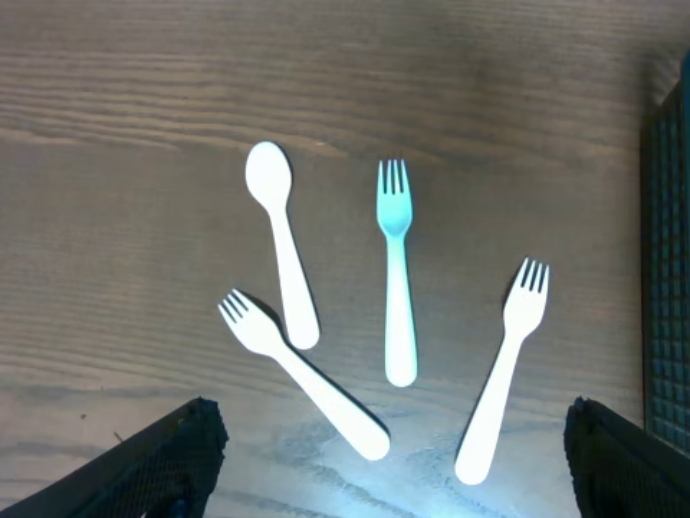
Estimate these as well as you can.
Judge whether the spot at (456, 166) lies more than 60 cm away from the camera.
no
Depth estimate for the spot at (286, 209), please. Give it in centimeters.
I'd estimate 35.8 cm.
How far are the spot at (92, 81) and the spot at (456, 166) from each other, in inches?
Best guess: 12.0 in.
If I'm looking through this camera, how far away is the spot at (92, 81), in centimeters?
I'd say 40.1 cm.
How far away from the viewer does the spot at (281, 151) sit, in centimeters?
Depth: 36.3 cm.
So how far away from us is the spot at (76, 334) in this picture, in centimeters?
It's roughly 37.1 cm from the lens.
